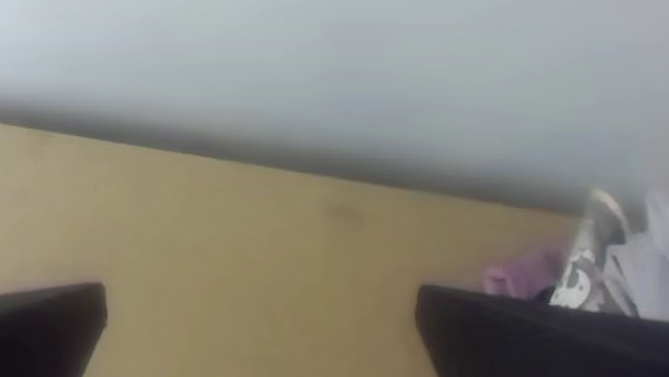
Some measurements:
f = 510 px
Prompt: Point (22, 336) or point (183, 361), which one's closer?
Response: point (22, 336)

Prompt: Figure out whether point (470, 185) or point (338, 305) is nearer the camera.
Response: point (338, 305)

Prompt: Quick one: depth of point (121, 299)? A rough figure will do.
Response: 34 centimetres

